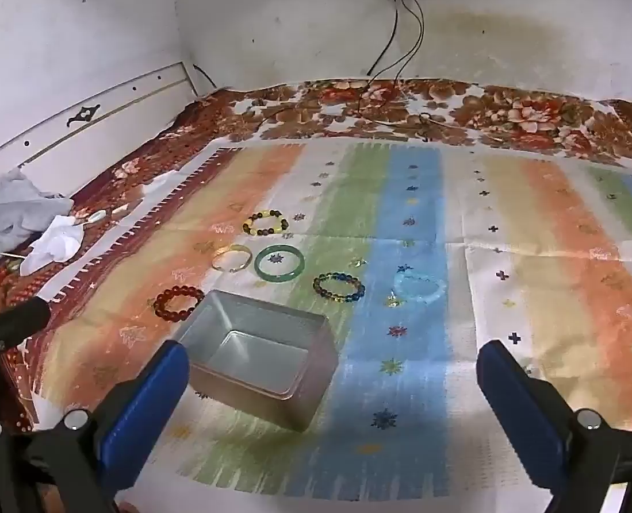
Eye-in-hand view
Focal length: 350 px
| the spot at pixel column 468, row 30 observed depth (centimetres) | 95.3 |
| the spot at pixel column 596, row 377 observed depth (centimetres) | 28.2 |
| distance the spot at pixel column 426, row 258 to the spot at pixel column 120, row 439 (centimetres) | 47.4 |
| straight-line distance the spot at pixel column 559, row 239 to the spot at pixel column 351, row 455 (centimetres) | 48.4 |
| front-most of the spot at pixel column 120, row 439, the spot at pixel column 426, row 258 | spot at pixel column 120, row 439 |
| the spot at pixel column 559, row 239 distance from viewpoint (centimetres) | 48.5 |
